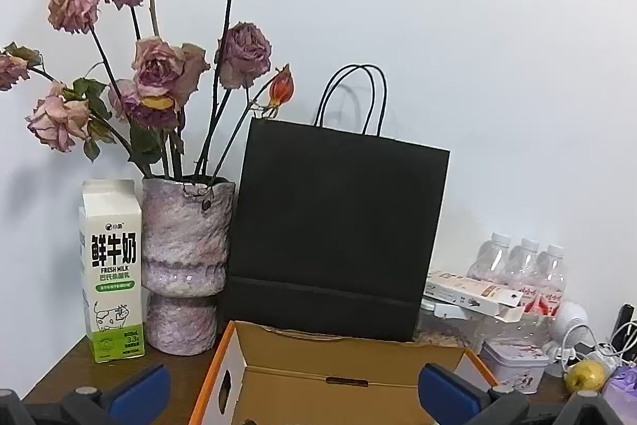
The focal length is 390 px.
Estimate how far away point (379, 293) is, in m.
0.494
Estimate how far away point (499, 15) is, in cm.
48.0
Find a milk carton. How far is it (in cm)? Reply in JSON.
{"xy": [109, 211], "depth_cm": 42.8}
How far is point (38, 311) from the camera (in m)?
0.631
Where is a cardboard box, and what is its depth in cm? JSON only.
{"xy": [353, 388], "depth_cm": 50.5}
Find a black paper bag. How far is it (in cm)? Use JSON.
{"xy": [333, 232], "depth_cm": 47.8}
